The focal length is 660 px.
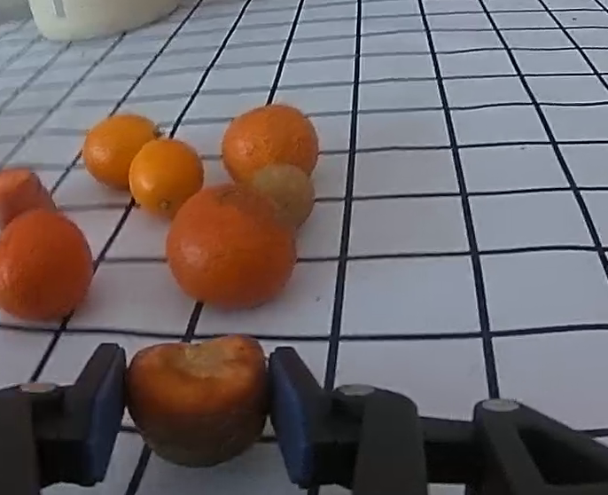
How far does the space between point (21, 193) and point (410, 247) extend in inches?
6.31

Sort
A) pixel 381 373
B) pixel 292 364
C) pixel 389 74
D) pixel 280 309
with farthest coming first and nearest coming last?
pixel 389 74
pixel 280 309
pixel 381 373
pixel 292 364

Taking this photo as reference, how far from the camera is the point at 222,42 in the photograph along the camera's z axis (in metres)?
0.45

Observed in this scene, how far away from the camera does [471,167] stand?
0.28 m

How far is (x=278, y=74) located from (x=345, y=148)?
0.11 meters

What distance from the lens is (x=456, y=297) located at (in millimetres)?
212

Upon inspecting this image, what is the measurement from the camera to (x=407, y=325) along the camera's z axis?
0.671 ft

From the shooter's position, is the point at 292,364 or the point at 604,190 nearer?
the point at 292,364

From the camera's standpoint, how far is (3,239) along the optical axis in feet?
0.69

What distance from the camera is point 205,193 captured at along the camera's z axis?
21.3 cm

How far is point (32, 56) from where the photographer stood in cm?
48.7

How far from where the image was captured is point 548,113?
1.014ft

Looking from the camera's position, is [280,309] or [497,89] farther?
[497,89]

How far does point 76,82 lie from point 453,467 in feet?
1.31

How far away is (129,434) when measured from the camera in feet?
0.58

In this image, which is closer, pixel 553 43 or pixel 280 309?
pixel 280 309

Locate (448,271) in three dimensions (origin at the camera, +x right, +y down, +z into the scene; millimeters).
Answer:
(50, 9, 224)

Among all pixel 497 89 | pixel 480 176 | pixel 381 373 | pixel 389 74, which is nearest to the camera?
pixel 381 373

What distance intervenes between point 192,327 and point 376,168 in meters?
0.11

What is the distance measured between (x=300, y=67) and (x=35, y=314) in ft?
0.79

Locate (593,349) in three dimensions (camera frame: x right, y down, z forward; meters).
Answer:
(0.088, 0.031, 0.185)

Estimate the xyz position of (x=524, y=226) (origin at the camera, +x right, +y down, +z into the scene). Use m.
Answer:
(0.082, -0.007, 0.238)

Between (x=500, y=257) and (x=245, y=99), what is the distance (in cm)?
18.9
